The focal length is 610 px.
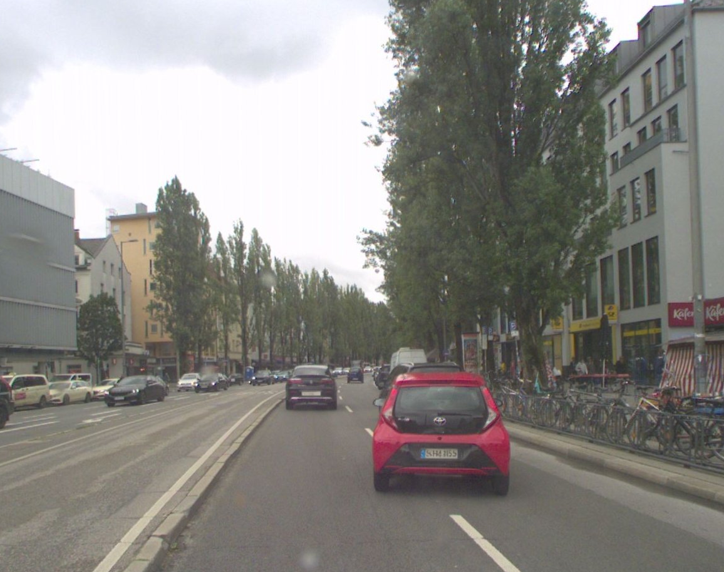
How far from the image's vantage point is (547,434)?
12.3 metres

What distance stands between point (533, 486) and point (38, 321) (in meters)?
55.8

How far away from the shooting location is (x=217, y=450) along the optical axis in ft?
32.9

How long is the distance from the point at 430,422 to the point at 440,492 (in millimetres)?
813

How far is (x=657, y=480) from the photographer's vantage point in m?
7.87

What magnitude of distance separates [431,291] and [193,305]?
3810cm

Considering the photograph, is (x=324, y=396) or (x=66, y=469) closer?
(x=66, y=469)

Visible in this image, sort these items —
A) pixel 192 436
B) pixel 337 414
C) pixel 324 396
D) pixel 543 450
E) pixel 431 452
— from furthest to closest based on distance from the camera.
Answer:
pixel 324 396
pixel 337 414
pixel 192 436
pixel 543 450
pixel 431 452

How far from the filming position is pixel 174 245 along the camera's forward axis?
73.5 m

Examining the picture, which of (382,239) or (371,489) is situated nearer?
(371,489)

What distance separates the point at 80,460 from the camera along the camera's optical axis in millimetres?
9029

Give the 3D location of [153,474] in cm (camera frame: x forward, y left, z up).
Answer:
(782, 287, -253)

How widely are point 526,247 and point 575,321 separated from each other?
732 inches

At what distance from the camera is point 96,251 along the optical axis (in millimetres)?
76158

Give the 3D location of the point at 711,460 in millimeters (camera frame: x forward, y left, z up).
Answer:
(8244, -4566, -2306)

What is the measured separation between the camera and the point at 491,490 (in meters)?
7.20

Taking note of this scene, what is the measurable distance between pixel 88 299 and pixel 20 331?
21.5m

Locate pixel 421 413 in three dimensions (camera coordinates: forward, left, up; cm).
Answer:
(708, -67, -149)

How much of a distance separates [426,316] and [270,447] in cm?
4188

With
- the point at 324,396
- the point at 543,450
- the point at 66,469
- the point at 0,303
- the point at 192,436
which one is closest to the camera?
the point at 66,469

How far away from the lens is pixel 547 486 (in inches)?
298

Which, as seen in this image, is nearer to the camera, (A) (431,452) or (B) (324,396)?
(A) (431,452)

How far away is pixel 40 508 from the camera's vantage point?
598cm
